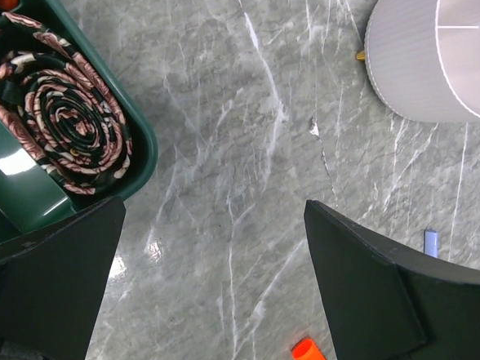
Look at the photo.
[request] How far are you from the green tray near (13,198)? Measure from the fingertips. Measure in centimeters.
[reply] 18.1cm.
